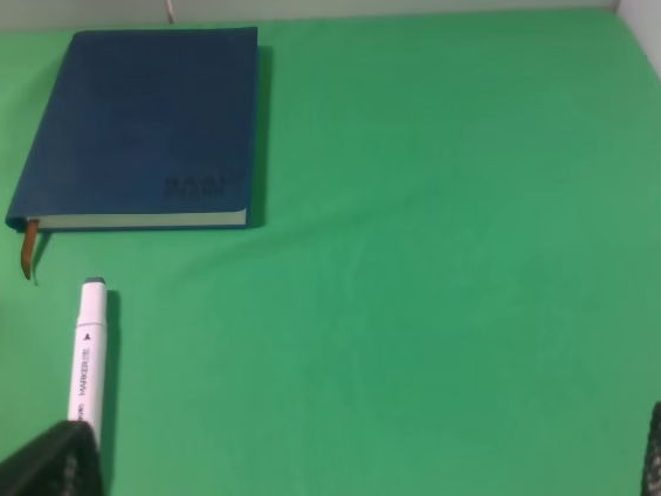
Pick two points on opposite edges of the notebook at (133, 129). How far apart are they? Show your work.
Actual span: about 15.6 cm
Edge pixels: (37, 131), (253, 127)
Apparent span = sqrt((253 - 37)^2 + (131 - 127)^2) = 216 px
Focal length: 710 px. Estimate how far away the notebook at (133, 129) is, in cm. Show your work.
Depth = focal length * actual span / apparent span = 710 * 15.6 / 216 = 51.3 cm
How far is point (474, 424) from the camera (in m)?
0.394
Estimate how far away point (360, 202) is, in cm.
50.4
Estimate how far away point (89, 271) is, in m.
0.459
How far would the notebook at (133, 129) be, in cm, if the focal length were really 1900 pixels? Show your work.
Depth = focal length * actual span / apparent span = 1900 * 15.6 / 216 = 137.2 cm
